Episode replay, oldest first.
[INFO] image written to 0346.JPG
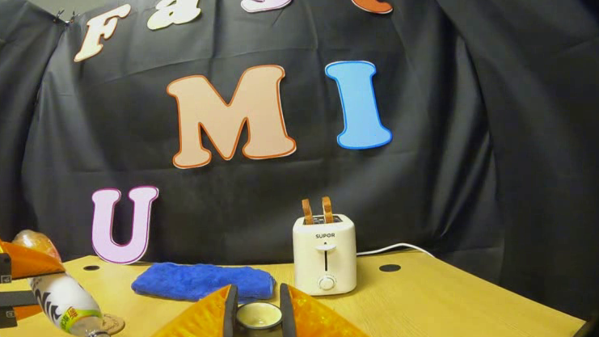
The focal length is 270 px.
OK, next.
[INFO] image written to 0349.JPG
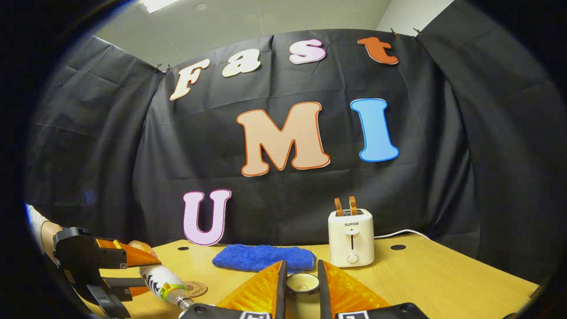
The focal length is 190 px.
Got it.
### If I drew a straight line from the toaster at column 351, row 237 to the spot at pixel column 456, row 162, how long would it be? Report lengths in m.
0.574 meters

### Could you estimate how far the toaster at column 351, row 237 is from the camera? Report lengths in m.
0.411 meters

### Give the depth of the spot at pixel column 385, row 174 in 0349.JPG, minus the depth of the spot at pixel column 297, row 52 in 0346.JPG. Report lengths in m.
-0.129 meters

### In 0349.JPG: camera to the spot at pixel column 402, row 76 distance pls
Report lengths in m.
0.705 meters

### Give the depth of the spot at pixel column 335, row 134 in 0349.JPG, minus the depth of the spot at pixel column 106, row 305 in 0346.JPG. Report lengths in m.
0.372 meters

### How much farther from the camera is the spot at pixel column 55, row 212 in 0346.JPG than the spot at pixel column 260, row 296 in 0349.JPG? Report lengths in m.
0.594 meters

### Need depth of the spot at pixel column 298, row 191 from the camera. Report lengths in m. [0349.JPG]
0.732 meters

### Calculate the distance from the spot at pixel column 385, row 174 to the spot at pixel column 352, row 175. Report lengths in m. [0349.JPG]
0.134 meters

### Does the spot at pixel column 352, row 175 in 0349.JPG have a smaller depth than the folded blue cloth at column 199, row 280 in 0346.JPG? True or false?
false

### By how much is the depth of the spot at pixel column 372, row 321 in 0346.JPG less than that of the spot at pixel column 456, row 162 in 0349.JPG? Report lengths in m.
0.155 meters

